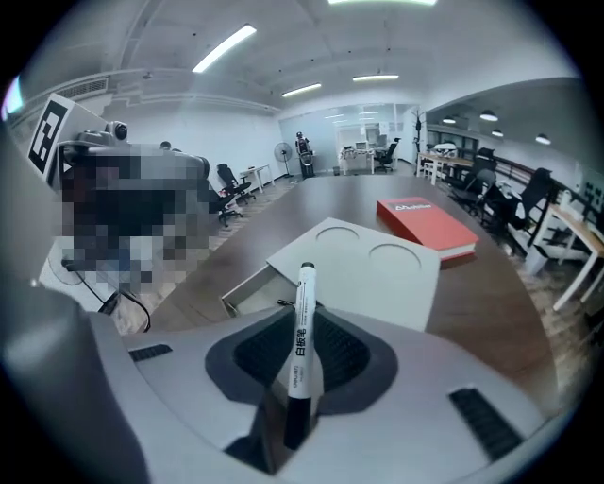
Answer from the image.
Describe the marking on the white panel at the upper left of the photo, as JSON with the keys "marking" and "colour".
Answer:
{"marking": "square blocky pattern like a fiducial tag", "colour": "black and white"}
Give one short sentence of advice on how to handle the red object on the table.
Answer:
Grip it firmly across its spine or closed edges so that it doesn't fall open.
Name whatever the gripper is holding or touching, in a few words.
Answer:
A whiteboard marker
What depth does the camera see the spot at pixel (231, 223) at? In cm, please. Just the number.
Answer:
263.8
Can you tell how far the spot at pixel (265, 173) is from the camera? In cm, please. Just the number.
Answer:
478.4
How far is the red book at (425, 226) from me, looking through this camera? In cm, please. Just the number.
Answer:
26.3
